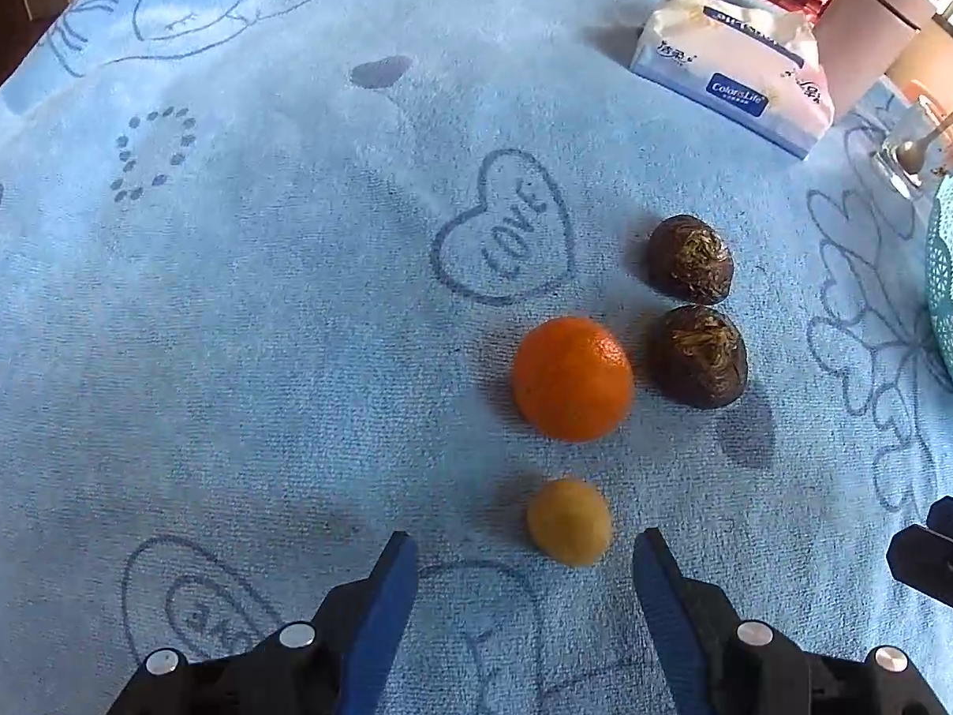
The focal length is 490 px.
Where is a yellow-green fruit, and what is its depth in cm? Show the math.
Location: (567, 516)
Endpoints: (558, 479), (580, 565)
Span in the image = sqrt((580 - 558)^2 + (565 - 479)^2) = 89 px
Real span: about 2.7 cm
Distance from the camera = focal length * real span / span in the image = 490 * 2.7 / 89 = 14.9 cm
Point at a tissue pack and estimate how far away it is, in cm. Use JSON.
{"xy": [751, 64], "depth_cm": 20.6}
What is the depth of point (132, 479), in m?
0.129
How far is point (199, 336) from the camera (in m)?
0.148
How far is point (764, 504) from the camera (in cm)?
17.5
